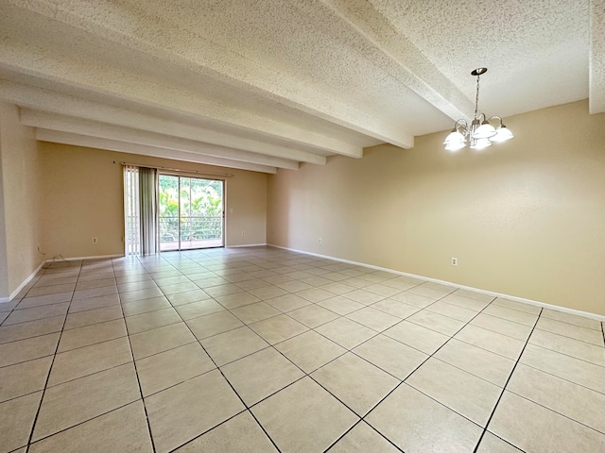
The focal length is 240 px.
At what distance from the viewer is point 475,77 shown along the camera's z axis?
7.83 feet

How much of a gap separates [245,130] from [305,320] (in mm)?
2879

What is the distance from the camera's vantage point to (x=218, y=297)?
10.5 feet

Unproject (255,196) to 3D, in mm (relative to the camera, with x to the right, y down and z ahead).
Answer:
(-1521, -968, 7930)

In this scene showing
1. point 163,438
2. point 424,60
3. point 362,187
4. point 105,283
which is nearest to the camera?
point 163,438

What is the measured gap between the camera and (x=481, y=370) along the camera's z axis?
1.83 meters

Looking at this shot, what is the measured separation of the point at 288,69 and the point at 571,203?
3.55 m

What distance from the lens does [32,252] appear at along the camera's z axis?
4.01 m

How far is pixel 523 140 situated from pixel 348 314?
318 centimetres

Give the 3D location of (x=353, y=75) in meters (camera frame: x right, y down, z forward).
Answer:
(0.49, -1.48, 2.39)

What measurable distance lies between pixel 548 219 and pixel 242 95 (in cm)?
400

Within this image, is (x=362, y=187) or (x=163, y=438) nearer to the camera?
(x=163, y=438)

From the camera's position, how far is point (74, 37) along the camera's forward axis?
1.90 m

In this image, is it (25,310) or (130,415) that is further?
(25,310)

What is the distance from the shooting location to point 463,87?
2568 millimetres

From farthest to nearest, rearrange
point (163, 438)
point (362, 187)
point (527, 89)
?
point (362, 187)
point (527, 89)
point (163, 438)

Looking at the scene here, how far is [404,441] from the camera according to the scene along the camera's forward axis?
124 centimetres

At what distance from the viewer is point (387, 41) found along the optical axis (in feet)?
5.84

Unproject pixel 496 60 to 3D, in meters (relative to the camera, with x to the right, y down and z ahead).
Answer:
(1.68, -1.44, 2.11)

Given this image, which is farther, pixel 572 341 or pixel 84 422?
pixel 572 341

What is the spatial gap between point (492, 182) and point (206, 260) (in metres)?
5.51

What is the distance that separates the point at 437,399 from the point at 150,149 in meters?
6.16

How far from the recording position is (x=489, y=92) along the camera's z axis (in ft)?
8.73
